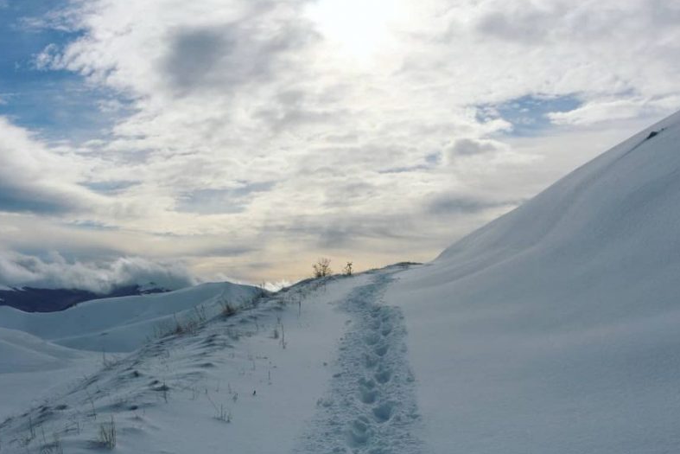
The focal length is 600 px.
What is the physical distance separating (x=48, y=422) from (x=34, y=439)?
1464 mm

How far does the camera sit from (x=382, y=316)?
37.5ft

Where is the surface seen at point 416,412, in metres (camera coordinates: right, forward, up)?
(0.80, 6.11, -1.92)

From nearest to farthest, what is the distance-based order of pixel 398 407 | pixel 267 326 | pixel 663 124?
pixel 398 407
pixel 267 326
pixel 663 124

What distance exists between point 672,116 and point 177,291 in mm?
67734

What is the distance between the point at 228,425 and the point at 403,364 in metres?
2.83

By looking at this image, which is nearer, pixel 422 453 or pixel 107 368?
pixel 422 453

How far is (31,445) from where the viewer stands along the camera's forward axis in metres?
5.46

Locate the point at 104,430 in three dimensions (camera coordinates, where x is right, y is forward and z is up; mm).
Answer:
(-1982, 5202, -1723)

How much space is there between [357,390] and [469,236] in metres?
17.2

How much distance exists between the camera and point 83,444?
5.00m

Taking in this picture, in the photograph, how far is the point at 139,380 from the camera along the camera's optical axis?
7886 millimetres

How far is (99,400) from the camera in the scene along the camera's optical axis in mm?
7290

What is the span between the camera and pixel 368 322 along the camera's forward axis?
11.0 m

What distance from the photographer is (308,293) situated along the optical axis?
15.8m

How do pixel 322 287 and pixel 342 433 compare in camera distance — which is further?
pixel 322 287

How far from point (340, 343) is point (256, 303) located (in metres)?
5.68

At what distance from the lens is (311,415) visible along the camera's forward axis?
6.29 metres

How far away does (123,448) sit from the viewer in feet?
16.3

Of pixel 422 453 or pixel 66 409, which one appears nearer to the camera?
pixel 422 453

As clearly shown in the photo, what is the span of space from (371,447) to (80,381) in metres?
9.45

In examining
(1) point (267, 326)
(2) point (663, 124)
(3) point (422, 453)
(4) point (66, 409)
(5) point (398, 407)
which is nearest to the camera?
(3) point (422, 453)

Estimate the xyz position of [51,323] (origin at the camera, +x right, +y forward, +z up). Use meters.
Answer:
(-32.69, 70.23, -11.04)
